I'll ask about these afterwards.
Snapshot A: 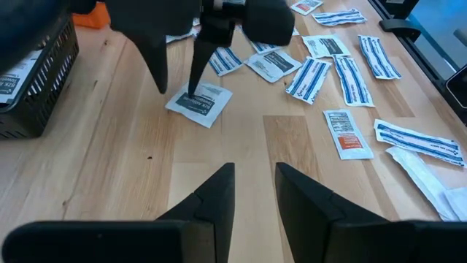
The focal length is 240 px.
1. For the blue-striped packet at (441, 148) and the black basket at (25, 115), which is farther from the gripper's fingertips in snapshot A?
the blue-striped packet
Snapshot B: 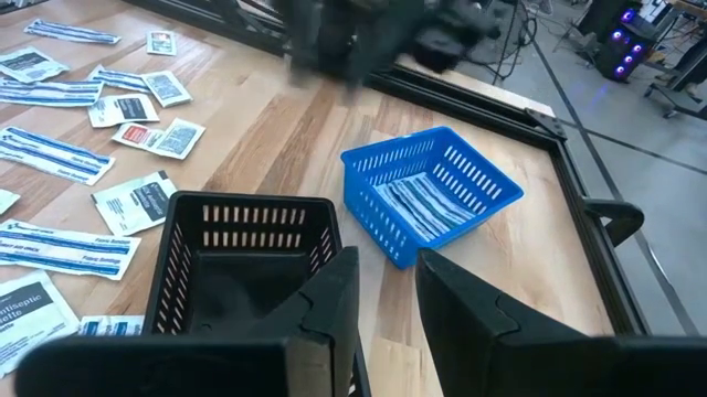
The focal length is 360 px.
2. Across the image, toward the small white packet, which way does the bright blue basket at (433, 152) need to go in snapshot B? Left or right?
left
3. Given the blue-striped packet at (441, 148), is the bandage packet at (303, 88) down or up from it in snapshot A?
up
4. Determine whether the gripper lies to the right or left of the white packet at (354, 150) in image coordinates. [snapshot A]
left
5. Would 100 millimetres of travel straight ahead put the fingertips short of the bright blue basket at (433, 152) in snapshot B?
yes
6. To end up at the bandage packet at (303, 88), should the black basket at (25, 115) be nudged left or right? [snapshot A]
right
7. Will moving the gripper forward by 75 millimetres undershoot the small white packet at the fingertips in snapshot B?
yes
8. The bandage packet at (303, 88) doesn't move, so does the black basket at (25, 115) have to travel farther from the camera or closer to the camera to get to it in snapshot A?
farther
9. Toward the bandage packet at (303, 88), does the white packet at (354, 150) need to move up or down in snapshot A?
up
